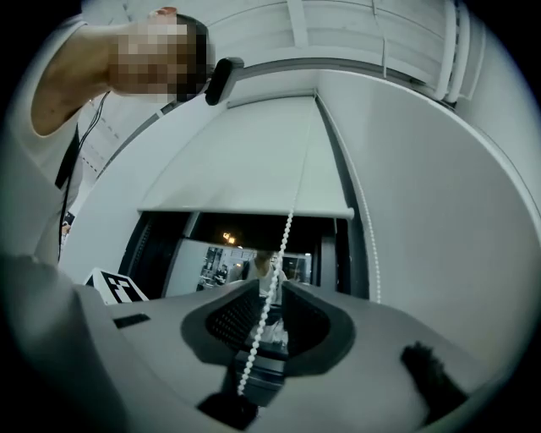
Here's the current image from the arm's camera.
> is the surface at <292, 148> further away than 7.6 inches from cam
yes
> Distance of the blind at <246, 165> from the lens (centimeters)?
34.2 centimeters
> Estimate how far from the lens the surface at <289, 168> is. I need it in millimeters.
304 millimeters
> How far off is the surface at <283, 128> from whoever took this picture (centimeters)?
44.8 centimeters
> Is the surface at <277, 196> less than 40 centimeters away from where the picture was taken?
yes
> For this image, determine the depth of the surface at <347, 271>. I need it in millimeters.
204 millimeters
